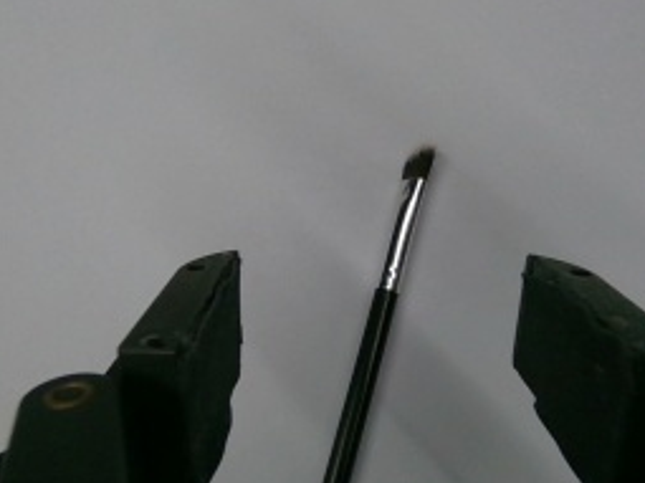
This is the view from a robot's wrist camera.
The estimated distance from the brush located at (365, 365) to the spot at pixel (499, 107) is 0.105 metres.
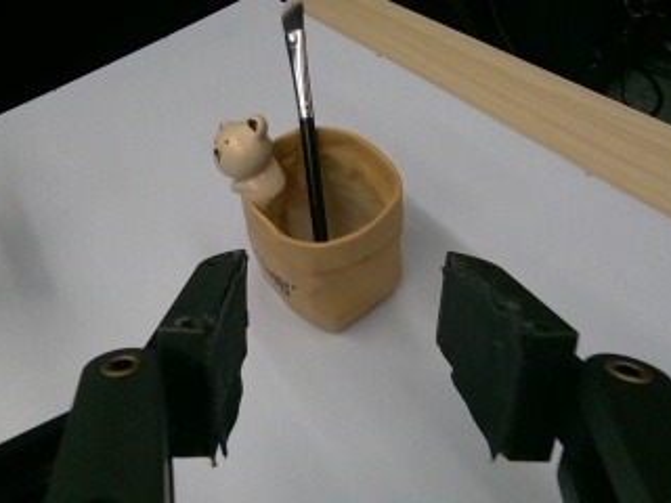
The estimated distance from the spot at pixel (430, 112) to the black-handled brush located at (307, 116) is 0.159 metres.
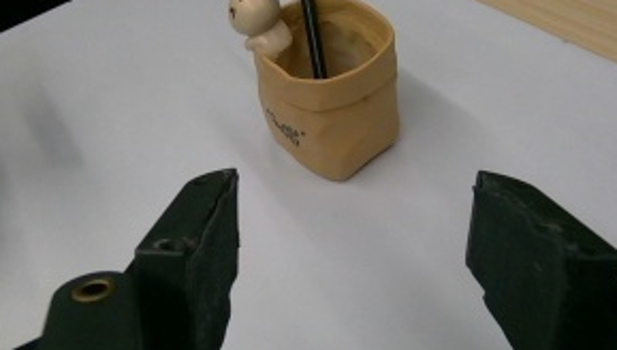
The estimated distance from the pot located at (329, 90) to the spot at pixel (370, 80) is 0.021 metres.
